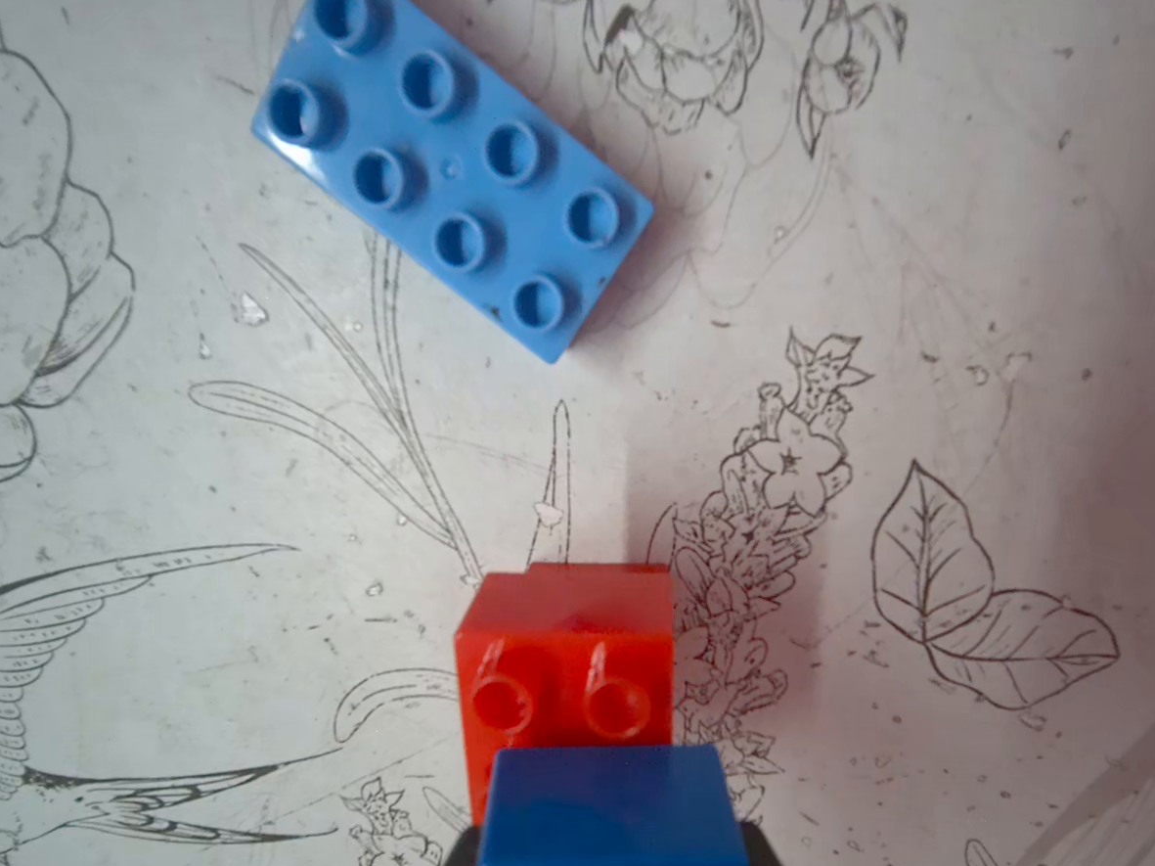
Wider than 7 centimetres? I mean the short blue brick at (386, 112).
No.
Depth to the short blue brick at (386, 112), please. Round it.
11 centimetres.
